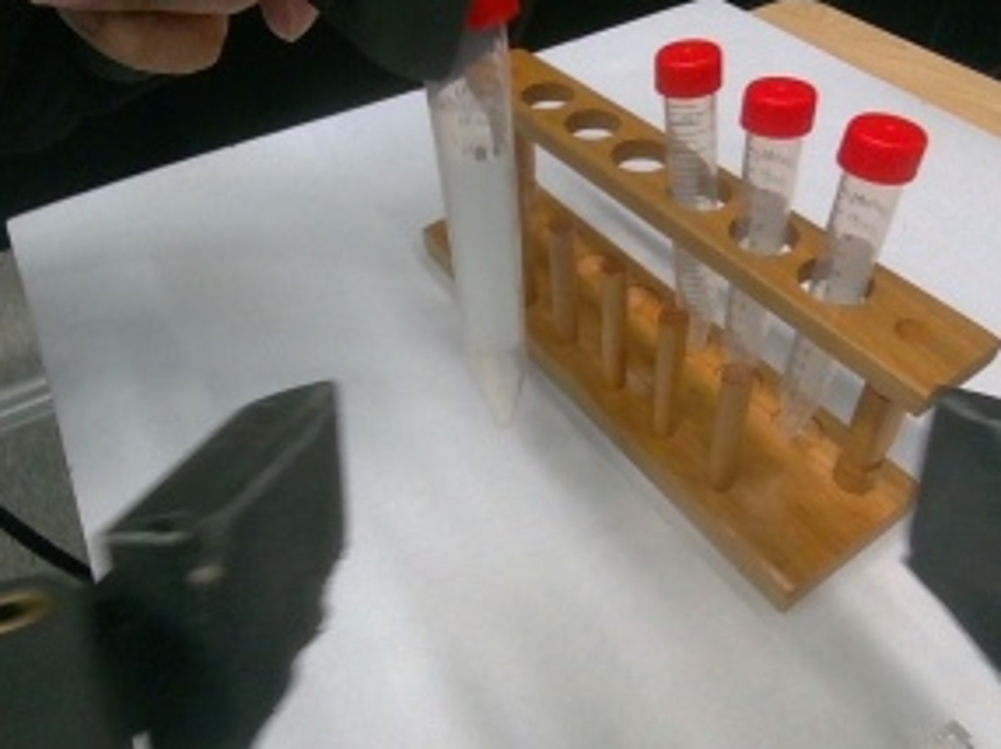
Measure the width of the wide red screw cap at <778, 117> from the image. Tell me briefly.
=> Best guess: 0.8 in.
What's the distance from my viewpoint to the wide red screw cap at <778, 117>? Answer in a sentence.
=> It's roughly 8.4 in from the lens.
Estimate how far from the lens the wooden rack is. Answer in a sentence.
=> The depth is 10.3 in.
